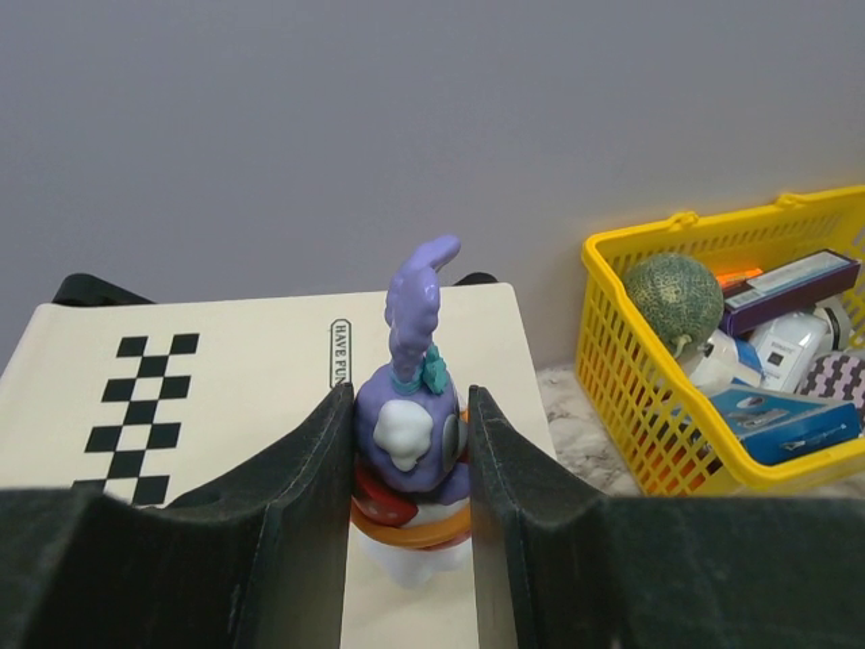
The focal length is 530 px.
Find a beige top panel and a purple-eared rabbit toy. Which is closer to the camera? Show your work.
Beige top panel: pixel (204, 392), depth ≈ 23.9 cm
Purple-eared rabbit toy: pixel (408, 430), depth ≈ 12.4 cm
Comparison: 12.4 < 23.9
Closer to the camera: purple-eared rabbit toy
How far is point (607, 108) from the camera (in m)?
0.50
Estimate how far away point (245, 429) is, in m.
0.23
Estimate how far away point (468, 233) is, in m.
0.56
